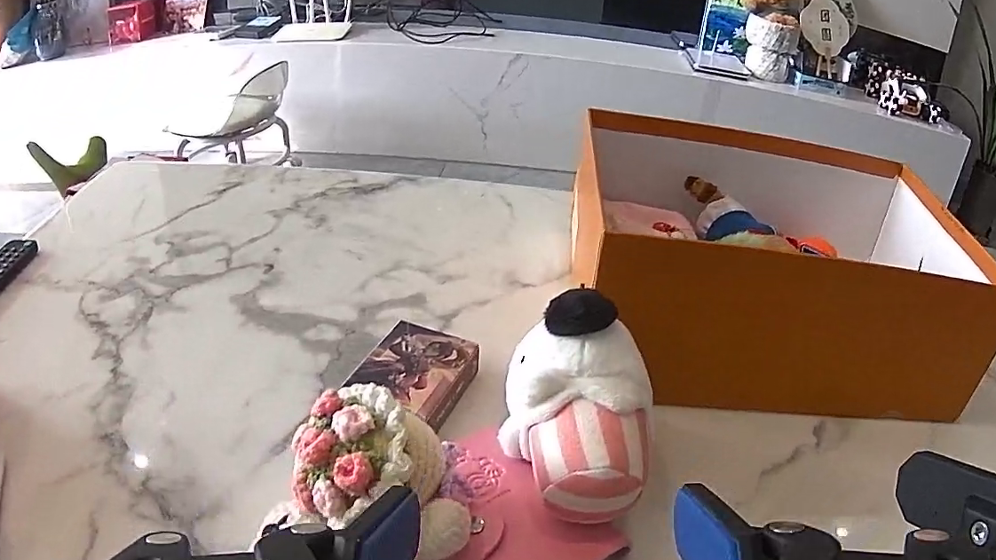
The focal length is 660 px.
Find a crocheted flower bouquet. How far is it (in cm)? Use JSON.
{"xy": [361, 451], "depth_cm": 25.0}
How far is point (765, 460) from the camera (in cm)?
38.4
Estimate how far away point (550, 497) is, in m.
0.291
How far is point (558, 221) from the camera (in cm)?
59.3
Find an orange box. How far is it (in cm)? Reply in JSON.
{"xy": [795, 334], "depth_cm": 37.8}
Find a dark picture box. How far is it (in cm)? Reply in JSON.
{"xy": [429, 370], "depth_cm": 38.1}
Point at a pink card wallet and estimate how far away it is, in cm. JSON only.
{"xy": [549, 556], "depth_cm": 29.3}
